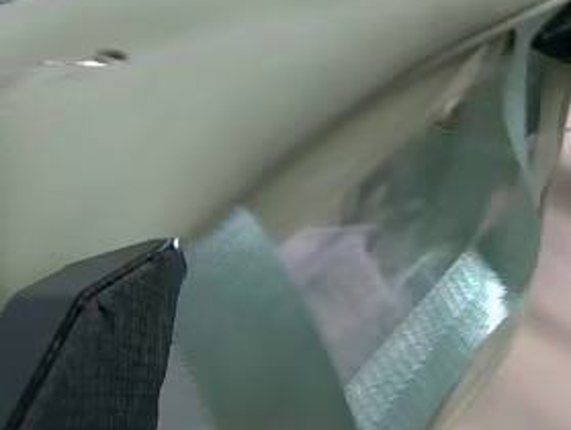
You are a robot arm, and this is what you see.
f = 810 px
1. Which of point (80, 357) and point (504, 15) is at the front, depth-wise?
point (80, 357)
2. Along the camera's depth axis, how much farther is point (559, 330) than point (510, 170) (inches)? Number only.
4.4
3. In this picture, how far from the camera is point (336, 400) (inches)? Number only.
5.6
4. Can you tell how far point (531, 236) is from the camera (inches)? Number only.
9.2
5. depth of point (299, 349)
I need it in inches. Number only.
5.4
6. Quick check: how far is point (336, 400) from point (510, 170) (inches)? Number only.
4.3
